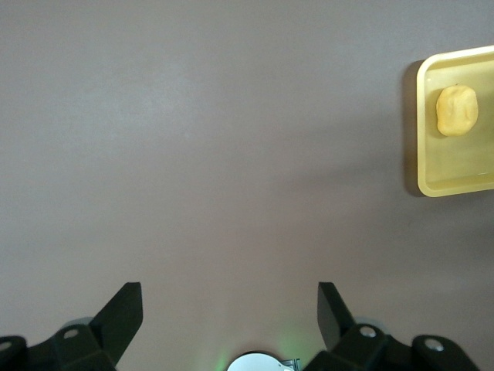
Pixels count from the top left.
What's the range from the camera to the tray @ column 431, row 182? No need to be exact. 594 mm
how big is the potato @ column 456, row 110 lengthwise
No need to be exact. 90 mm
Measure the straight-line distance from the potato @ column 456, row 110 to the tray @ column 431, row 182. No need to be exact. 142 mm
